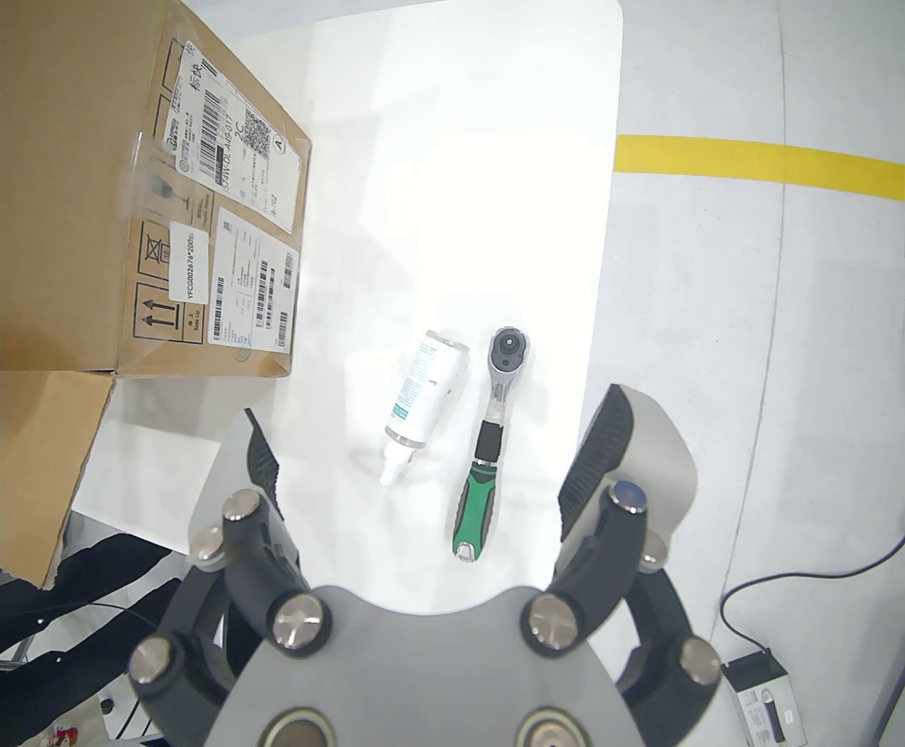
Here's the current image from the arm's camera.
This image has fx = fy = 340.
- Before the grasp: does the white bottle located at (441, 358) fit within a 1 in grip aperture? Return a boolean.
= False
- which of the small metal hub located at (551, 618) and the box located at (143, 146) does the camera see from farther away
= box
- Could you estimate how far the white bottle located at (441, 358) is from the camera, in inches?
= 10.9
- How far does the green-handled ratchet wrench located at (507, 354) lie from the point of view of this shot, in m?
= 0.287
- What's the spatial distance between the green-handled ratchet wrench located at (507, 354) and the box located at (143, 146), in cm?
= 28.0
